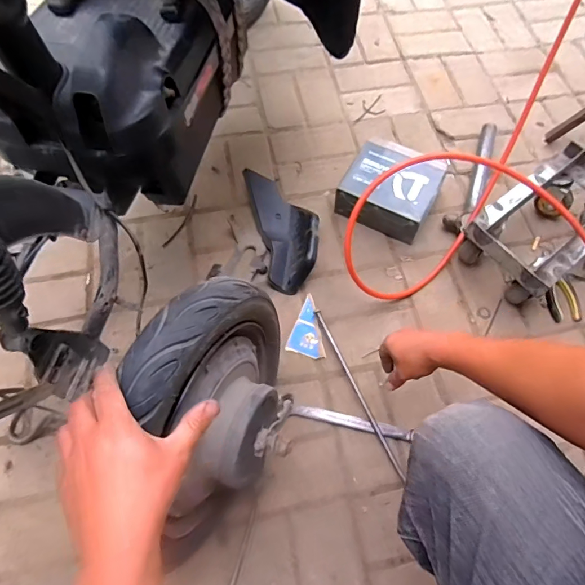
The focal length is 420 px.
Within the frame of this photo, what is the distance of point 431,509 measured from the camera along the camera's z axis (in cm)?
37.0

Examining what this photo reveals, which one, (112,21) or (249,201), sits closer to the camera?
(112,21)

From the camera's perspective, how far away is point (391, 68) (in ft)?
3.54

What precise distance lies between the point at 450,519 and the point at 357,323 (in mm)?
445

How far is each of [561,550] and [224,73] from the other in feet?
2.54

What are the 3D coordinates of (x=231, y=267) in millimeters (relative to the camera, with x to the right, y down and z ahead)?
(-119, -48, 840)

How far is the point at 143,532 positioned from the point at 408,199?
0.70 metres

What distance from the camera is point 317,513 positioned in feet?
2.07

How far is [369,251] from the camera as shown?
838 mm

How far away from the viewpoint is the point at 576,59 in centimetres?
107.7

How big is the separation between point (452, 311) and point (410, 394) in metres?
0.18

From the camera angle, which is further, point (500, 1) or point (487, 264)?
point (500, 1)

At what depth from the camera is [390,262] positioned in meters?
0.83

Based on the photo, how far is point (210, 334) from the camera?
421 mm

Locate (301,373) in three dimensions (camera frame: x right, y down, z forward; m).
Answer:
(0.016, 0.144, 0.732)

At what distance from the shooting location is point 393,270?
2.691ft

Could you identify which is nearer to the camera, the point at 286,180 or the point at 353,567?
the point at 353,567

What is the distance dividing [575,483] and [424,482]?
4.88 inches

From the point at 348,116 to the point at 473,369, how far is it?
0.77m

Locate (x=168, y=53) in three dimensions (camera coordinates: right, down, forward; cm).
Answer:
(-16.3, -31.6, 57.7)

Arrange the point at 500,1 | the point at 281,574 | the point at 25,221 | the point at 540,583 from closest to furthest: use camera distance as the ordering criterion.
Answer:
1. the point at 540,583
2. the point at 25,221
3. the point at 281,574
4. the point at 500,1

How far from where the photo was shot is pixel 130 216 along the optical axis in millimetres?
881

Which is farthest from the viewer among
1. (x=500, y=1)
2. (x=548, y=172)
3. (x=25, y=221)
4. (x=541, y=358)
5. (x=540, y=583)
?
(x=500, y=1)
